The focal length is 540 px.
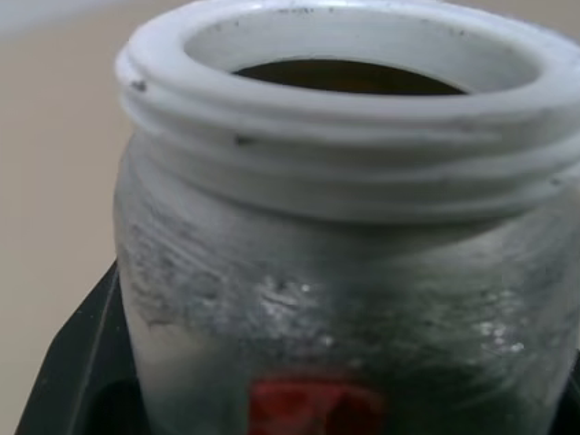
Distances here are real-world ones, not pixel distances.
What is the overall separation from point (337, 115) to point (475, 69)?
18mm

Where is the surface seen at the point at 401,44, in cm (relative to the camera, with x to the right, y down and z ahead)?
(1.3, -2.1, 6.7)

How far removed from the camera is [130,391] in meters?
0.061

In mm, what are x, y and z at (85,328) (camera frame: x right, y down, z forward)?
(-26, 14, 67)

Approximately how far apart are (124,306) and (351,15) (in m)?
0.047

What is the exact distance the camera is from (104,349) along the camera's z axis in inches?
2.51

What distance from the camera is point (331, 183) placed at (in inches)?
2.72

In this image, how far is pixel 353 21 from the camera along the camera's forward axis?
0.221 feet

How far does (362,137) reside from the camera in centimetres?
6.9

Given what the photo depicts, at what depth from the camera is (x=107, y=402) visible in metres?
0.060

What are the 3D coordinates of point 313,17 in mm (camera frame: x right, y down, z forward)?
(3, -25, 68)

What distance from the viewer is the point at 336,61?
0.067 metres

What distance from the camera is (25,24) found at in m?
0.441

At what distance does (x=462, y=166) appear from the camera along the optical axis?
6.9 cm
